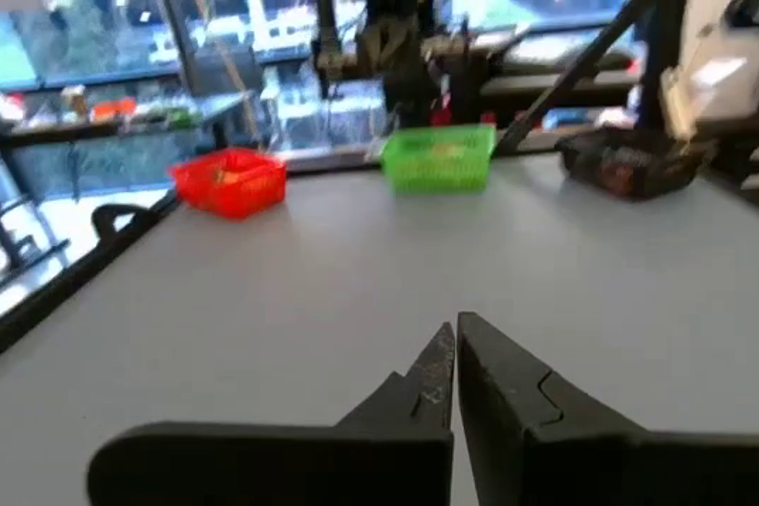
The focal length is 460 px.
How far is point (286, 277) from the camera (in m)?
0.456
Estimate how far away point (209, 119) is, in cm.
198.5
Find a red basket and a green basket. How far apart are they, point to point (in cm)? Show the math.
Red basket: at (231, 183), depth ≈ 58.4 cm
Green basket: at (434, 159), depth ≈ 60.4 cm
Difference in the image plane ≈ 26.4 cm
Depth difference = 60.4 - 58.4 = 2.0 cm
Distance = sqrt(difference in the image plane^2 + depth difference^2) = sqrt(26.4^2 + 2.0^2) = 26.5 cm
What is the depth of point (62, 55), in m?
2.984
